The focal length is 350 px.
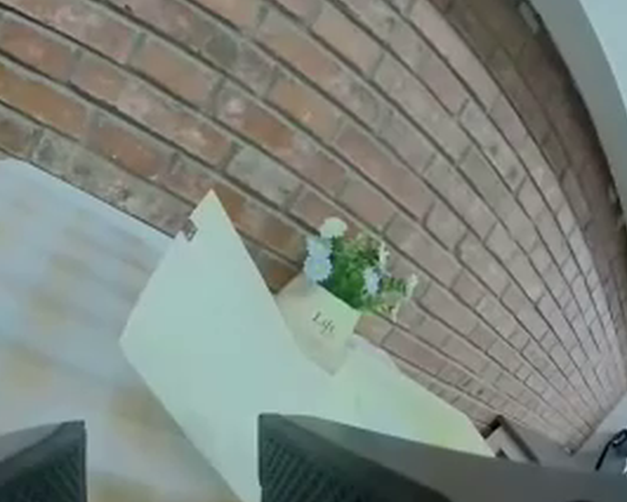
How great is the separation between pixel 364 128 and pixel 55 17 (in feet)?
1.503

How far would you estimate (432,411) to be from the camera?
1.681 ft

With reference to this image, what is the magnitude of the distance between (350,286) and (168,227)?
271 mm

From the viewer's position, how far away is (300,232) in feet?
1.903

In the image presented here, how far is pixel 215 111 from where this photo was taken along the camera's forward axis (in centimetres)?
45.0

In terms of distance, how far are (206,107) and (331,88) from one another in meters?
0.184

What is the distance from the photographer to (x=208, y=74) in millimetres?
426

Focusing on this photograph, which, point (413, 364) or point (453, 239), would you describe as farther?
point (413, 364)

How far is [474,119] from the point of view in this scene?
25.39 inches

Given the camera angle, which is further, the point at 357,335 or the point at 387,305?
the point at 357,335

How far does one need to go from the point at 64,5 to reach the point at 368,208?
1.756ft

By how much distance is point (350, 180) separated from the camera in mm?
581

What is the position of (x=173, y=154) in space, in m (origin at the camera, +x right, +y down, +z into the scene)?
(-0.181, -0.133, 0.445)

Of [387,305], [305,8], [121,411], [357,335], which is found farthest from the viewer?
[357,335]

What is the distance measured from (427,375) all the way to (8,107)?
1.006 m

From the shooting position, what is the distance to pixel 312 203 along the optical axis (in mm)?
569

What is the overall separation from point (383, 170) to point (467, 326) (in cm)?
48.4

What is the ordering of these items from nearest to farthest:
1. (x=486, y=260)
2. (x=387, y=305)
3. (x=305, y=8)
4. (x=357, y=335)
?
(x=305, y=8)
(x=387, y=305)
(x=357, y=335)
(x=486, y=260)

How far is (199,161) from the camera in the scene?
1.526 feet

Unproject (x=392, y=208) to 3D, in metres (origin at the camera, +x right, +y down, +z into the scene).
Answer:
(0.135, -0.071, 0.639)

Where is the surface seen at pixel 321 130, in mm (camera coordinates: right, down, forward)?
(18, -174, 528)

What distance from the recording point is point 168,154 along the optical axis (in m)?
0.442
